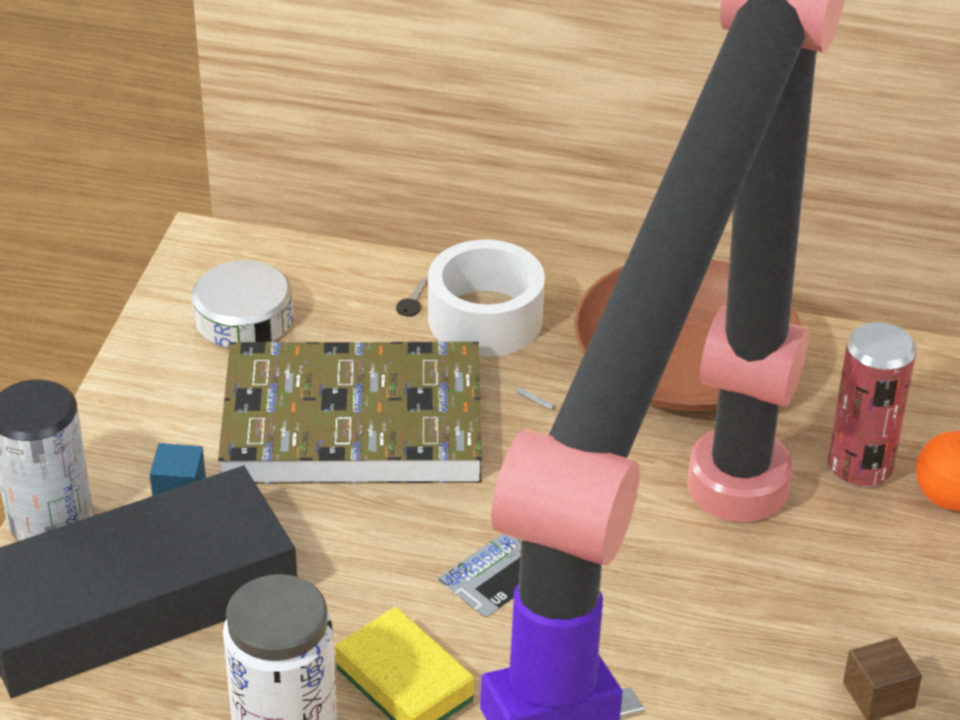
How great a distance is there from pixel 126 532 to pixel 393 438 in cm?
23.5

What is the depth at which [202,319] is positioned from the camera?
184.7 centimetres

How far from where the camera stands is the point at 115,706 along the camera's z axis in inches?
61.65

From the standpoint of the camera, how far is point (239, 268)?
1882 millimetres

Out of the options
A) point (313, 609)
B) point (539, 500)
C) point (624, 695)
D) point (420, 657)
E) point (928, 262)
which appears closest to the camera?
point (539, 500)

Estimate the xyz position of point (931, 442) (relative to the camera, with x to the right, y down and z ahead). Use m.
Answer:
(0.353, 0.064, 1.711)

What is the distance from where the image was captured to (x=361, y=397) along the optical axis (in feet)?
5.822

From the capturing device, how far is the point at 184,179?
3446 mm

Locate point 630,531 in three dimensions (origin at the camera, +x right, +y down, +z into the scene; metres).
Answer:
(0.117, 0.133, 1.702)

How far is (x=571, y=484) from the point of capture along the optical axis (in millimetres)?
1199

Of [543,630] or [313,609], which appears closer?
[543,630]

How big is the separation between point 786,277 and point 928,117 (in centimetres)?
38.9

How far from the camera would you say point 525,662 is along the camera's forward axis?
1.270m

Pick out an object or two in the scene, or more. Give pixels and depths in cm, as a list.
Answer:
- book (353, 412): 176.1 cm
- block (882, 679): 154.4 cm

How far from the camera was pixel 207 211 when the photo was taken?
3385 millimetres

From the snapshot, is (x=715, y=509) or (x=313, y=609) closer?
(x=313, y=609)

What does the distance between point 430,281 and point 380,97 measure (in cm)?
23.2

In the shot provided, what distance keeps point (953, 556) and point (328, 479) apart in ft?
1.610
